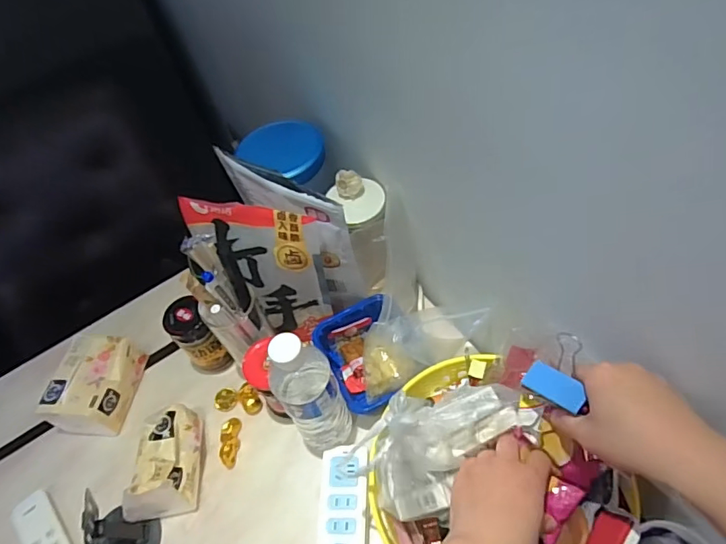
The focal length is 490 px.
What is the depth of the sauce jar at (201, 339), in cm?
69.9
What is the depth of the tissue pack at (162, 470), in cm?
63.1
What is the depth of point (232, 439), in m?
0.646
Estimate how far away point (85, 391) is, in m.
0.666
